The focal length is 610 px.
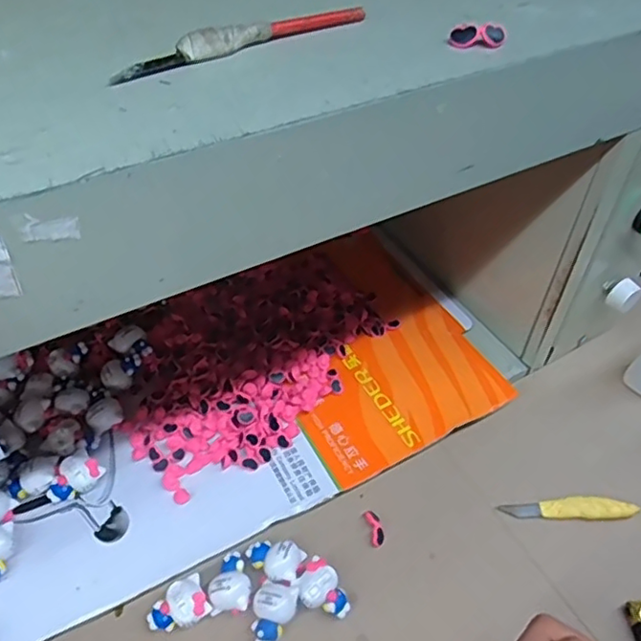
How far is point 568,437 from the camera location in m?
0.47

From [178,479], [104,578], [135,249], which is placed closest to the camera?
[135,249]

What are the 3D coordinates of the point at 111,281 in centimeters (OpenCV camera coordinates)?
(-7.6, -1.4, 22.2)

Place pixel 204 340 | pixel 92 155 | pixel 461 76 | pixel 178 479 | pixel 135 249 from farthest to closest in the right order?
pixel 204 340
pixel 178 479
pixel 461 76
pixel 135 249
pixel 92 155

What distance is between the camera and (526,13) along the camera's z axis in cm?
28.8

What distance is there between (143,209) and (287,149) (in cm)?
5.6

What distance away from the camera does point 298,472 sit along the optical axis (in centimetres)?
42.0

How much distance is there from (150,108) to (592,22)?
21.2cm

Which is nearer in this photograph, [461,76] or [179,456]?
[461,76]

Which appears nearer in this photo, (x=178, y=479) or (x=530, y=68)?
(x=530, y=68)

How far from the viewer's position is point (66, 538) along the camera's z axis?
38.3cm

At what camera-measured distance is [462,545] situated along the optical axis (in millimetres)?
401

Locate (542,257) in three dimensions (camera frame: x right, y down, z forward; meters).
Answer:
(0.154, -0.043, 0.423)

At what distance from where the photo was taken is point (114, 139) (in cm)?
20.7

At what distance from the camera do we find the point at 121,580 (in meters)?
0.37

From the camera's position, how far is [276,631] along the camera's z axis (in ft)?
1.15

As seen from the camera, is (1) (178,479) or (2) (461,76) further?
(1) (178,479)

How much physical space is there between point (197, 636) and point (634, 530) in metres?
0.29

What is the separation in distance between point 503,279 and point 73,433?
1.078 ft

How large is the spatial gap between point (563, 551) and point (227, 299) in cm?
31.2

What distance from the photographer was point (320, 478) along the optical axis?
416 mm

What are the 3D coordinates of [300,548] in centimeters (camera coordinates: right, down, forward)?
(-1.2, 14.5, 38.8)

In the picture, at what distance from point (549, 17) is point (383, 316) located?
0.899ft
